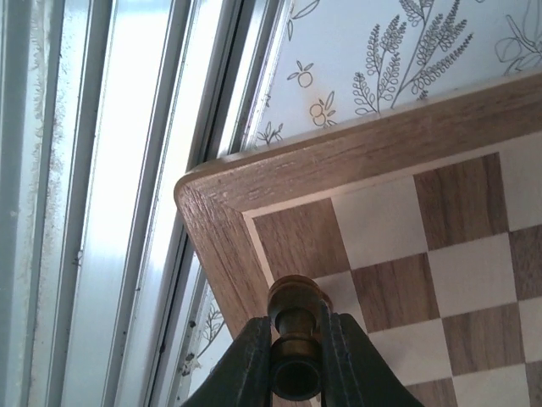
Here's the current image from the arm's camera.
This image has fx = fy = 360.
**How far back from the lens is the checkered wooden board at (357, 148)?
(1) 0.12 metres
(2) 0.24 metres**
1

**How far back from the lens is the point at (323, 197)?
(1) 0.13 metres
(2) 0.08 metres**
1

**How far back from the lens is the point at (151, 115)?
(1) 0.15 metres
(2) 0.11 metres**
1

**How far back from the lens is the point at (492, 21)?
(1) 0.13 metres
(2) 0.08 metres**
1

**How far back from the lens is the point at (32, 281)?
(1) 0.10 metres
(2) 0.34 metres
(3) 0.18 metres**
3

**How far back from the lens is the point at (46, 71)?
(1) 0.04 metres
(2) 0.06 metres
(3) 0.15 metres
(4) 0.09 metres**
3

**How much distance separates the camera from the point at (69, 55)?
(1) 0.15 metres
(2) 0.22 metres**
1

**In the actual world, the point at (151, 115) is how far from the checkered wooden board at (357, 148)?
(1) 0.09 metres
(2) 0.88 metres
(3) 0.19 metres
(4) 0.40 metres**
1

